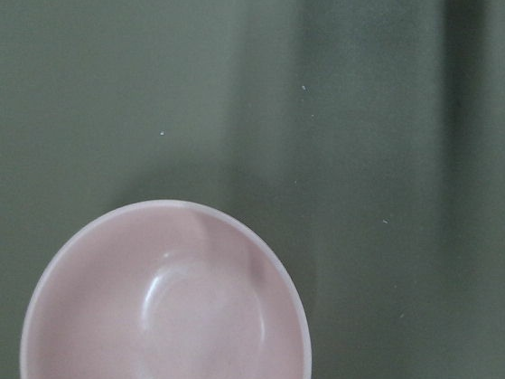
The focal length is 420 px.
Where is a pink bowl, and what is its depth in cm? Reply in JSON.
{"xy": [165, 297], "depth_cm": 23.8}
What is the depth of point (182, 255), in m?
0.237
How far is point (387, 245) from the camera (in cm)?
23.1
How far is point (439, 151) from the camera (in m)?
0.235
